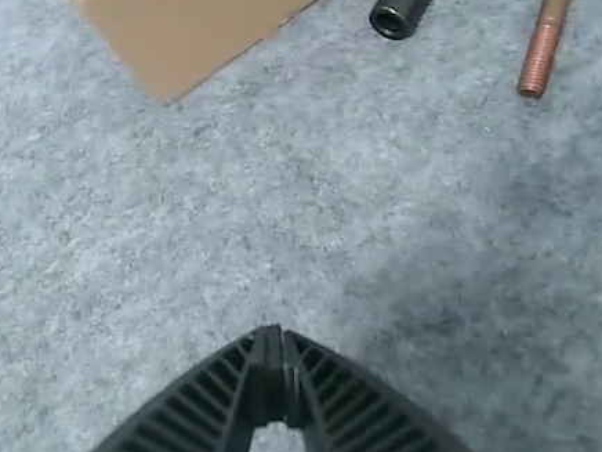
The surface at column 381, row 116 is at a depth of 24.3 centimeters.
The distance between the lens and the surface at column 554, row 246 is 19.9 centimeters.
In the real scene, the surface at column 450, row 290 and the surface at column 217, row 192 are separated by 10.2 centimeters, point to point.
